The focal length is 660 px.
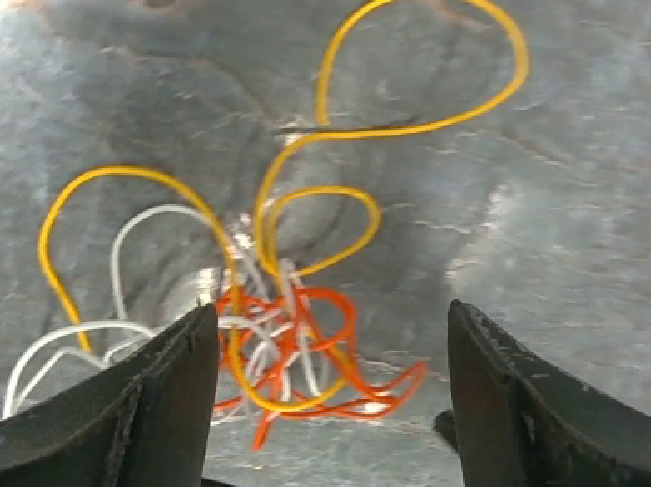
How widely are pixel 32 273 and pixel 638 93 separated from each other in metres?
0.21

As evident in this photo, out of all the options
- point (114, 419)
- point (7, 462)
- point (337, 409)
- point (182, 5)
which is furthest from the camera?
point (337, 409)

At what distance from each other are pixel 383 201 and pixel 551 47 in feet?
0.25

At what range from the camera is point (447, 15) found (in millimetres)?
202

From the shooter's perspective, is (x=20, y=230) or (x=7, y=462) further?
(x=20, y=230)

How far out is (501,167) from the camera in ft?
0.74

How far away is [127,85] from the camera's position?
18.1 centimetres

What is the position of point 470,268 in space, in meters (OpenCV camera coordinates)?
(0.053, 0.009, 0.238)

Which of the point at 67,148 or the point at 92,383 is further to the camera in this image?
the point at 67,148

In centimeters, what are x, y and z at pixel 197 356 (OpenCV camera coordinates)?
(-2.5, 2.2, 12.7)

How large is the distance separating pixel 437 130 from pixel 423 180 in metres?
0.02

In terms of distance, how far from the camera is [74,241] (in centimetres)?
19.1

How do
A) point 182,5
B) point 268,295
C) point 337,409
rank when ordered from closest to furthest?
point 182,5
point 268,295
point 337,409

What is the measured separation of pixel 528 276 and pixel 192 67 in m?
0.15

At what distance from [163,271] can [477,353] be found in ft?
0.38

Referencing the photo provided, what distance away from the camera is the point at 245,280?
212 millimetres

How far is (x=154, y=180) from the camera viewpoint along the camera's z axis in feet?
0.63

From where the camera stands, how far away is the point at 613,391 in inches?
11.23

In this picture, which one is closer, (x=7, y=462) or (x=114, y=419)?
(x=7, y=462)

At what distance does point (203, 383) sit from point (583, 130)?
0.17 meters

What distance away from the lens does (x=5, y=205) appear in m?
0.18

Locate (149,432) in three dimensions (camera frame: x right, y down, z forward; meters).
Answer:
(-0.026, 0.028, 0.095)

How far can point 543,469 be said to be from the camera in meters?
0.08
